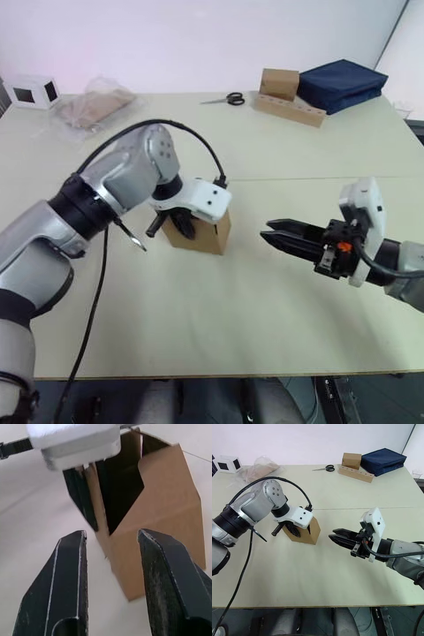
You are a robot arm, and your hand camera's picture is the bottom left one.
How far are the spot at <158, 489> and the box at <161, 512> from each other? Tell me briefly.

roughly 15 millimeters

Which of the two, the box at <161, 512> or the spot at <201, 463>, is further from the camera? Answer in a sentence.

The farther one is the spot at <201, 463>.

camera to the spot at <71, 441> distance pls
Tell me briefly.

Looks like 127 millimeters.

depth of the spot at <158, 489>
Tell me briefly.

192 millimeters, roughly.

